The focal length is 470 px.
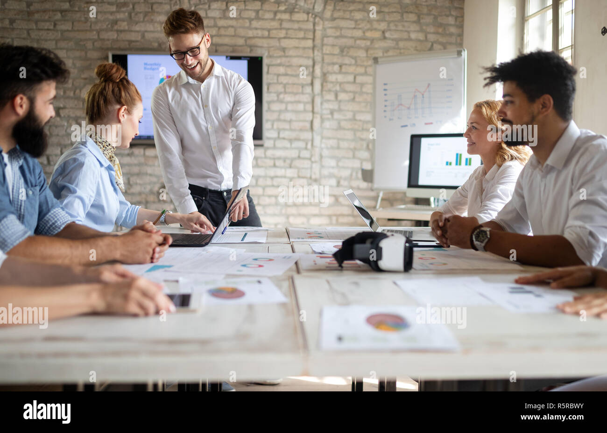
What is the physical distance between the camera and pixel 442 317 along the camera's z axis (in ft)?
2.62

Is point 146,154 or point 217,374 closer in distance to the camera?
point 217,374

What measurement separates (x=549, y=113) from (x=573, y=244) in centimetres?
49

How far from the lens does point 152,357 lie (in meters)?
0.64

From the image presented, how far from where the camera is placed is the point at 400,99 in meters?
4.19

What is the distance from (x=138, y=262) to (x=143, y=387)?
34cm

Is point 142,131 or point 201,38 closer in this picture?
point 201,38

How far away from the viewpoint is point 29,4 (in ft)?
14.8

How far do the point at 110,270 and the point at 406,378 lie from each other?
190 cm

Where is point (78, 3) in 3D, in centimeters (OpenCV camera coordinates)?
(-216, -205, 450)

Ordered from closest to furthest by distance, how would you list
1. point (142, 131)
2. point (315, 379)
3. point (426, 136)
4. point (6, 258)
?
1. point (6, 258)
2. point (315, 379)
3. point (426, 136)
4. point (142, 131)

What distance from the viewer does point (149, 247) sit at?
1264 mm

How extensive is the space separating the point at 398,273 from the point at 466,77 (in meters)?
3.66

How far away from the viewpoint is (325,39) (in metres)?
4.70

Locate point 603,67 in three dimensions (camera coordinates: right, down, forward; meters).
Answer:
(1.82, -0.91, 2.84)

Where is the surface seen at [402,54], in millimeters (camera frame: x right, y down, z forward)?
(872, -1424, 4125)

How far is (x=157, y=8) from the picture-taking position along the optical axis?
4.54 metres

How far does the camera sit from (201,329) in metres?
0.73

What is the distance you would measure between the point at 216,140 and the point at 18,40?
3210 millimetres

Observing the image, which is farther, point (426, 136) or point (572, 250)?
point (426, 136)

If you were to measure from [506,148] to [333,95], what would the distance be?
9.13 feet

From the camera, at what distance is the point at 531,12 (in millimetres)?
4012
